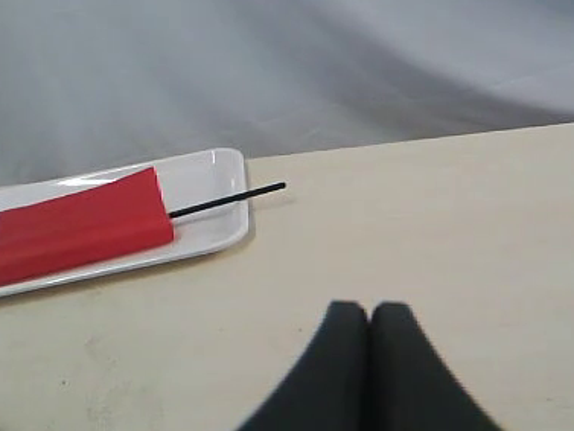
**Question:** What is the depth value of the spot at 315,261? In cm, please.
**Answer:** 55.4 cm

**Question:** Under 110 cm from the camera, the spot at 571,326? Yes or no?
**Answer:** yes

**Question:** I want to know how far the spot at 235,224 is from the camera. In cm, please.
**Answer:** 61.6 cm

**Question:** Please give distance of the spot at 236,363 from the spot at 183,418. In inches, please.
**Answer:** 1.9 in

